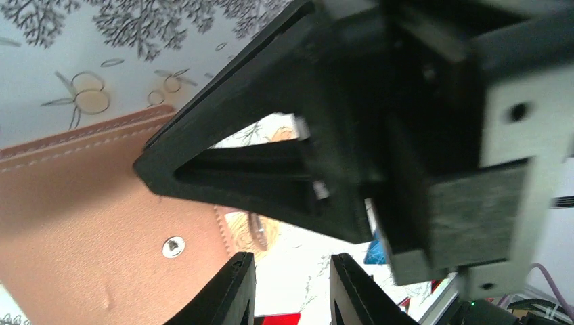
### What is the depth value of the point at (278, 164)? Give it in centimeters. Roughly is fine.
It's 11 centimeters away.

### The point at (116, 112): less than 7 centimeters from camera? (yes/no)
no

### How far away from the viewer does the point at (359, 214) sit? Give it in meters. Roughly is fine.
Around 0.08 meters.

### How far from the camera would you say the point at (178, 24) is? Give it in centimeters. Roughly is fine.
I'd say 12 centimeters.

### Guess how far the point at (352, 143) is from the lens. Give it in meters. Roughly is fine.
The point at (352, 143) sits about 0.07 meters away.

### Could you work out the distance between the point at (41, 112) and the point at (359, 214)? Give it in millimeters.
approx 112 millimeters

